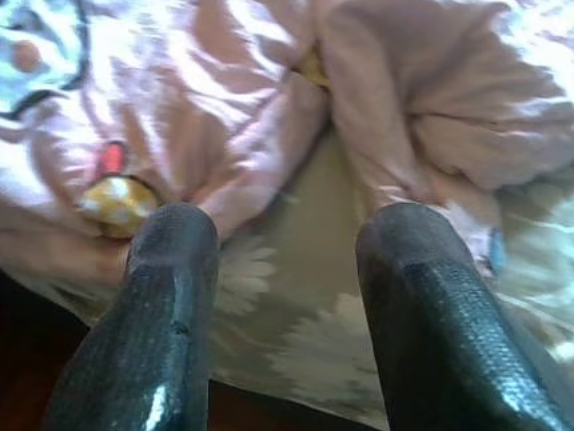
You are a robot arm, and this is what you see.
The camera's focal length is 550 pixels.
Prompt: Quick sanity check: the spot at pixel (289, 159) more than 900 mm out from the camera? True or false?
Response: False

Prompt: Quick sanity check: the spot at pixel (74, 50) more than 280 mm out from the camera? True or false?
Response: True

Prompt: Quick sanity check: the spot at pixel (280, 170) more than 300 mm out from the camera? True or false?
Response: True

